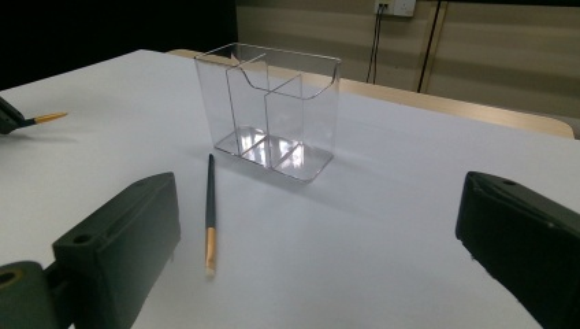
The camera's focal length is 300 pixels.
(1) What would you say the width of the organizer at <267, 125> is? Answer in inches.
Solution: Roughly 5 inches.
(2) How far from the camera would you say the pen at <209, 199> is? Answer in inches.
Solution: Roughly 10 inches.
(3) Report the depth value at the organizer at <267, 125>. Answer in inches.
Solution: Roughly 11 inches.
